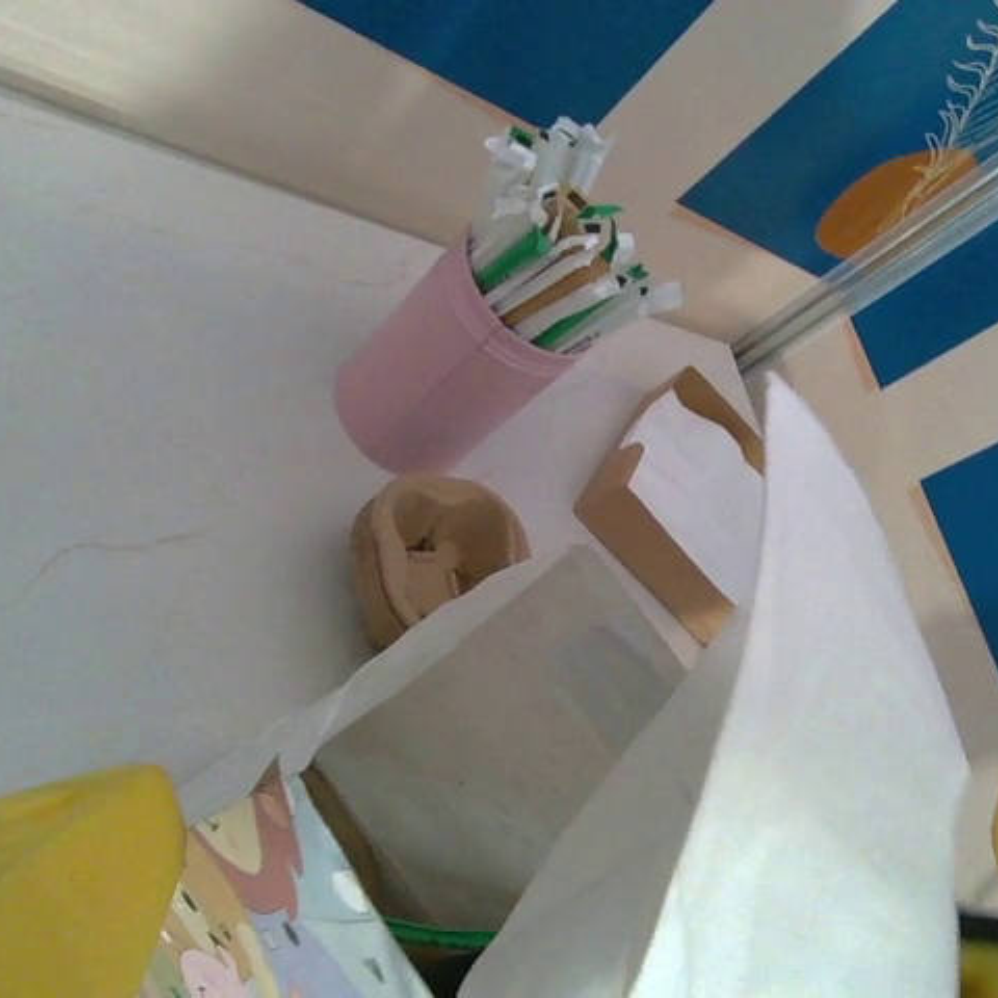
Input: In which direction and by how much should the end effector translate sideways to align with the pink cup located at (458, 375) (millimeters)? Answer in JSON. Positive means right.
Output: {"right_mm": -72}
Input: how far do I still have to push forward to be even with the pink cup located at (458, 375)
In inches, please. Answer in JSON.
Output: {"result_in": 15.6}
